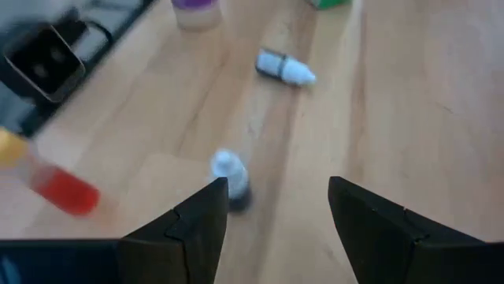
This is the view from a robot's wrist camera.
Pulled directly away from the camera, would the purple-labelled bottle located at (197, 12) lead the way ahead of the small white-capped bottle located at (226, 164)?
Yes.
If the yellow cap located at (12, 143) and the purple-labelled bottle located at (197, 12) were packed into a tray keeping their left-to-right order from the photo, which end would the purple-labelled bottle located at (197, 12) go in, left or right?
Right.
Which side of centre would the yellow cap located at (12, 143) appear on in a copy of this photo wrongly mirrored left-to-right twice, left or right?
Left.
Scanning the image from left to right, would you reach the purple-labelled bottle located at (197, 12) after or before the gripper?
Before.
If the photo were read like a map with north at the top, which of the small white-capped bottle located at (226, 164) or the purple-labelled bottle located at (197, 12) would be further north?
The purple-labelled bottle.
